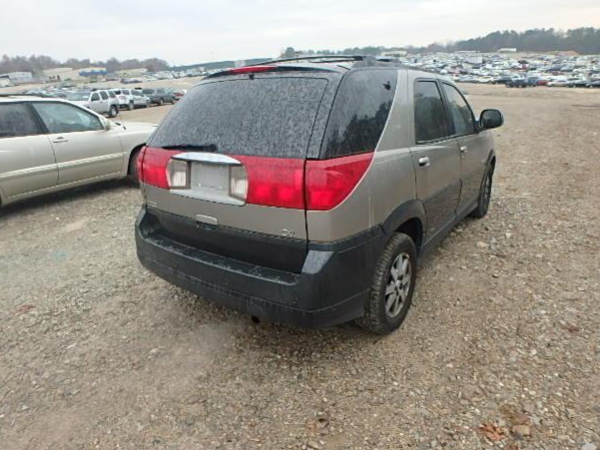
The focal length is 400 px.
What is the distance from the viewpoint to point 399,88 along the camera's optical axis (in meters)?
2.79

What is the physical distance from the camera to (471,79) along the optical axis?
64414 mm

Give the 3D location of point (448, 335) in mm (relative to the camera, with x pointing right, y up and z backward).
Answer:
(1031, -768, -2816)

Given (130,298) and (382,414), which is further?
(130,298)

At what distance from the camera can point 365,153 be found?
230 centimetres

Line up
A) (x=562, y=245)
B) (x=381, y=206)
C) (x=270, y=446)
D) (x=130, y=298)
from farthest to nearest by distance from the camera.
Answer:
(x=562, y=245) > (x=130, y=298) > (x=381, y=206) > (x=270, y=446)

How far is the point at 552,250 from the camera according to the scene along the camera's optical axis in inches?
159

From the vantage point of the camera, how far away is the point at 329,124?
2.14 meters

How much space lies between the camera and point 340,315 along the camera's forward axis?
7.56ft

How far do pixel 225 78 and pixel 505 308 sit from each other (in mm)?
2668

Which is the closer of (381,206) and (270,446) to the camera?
(270,446)

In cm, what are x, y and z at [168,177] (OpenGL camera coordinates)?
(-86, 31, -262)

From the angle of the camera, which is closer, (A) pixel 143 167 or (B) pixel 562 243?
(A) pixel 143 167

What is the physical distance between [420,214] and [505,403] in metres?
1.27

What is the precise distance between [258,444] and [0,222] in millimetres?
5190

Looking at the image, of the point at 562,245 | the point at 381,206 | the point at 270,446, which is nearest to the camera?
the point at 270,446

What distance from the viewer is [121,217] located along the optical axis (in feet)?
17.7

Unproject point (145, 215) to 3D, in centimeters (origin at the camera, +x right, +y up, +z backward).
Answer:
(-114, 7, -297)

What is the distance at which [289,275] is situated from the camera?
2225 millimetres

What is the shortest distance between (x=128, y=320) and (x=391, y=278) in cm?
200

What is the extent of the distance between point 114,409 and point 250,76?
2.13 meters

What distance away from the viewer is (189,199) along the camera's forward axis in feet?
8.20

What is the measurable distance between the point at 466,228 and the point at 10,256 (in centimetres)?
507
